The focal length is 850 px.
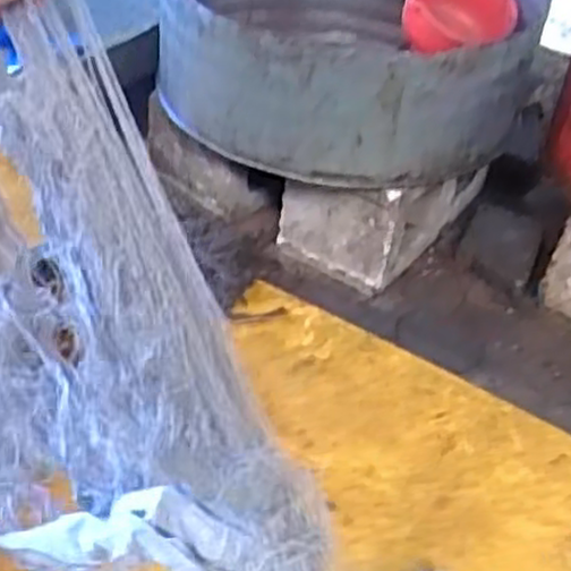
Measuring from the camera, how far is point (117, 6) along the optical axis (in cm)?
162.7

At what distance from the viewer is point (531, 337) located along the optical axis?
1.193 m

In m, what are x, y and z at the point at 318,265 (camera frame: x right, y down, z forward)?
(0.049, -0.030, 1.256)

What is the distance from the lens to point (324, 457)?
1023mm

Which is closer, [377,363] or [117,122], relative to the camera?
[117,122]

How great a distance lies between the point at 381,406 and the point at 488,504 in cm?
17.8

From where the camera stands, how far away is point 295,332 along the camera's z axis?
1151mm

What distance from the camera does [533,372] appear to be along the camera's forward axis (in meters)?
1.150

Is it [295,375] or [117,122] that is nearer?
[117,122]

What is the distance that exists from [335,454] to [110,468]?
1.884 ft

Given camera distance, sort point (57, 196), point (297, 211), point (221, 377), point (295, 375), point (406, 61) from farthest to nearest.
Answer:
1. point (297, 211)
2. point (295, 375)
3. point (406, 61)
4. point (57, 196)
5. point (221, 377)

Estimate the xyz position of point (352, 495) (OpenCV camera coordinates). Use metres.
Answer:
(0.076, 0.238, 0.979)

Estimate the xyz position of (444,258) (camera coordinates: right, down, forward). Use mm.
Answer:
(244, -42, 1321)

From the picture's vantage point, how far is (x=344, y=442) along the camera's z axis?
1042mm

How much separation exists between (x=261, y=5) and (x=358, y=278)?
0.550 meters

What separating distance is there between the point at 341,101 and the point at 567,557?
23.05 inches

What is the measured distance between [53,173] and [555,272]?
2.891 feet

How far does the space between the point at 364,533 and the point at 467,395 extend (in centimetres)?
25.2

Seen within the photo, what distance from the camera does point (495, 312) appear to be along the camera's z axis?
122.5cm

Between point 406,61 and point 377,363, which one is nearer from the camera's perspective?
point 406,61

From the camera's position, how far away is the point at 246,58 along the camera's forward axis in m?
1.012

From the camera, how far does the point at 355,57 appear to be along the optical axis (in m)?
1.023

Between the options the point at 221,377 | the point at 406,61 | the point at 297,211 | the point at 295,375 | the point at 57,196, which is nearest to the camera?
the point at 221,377
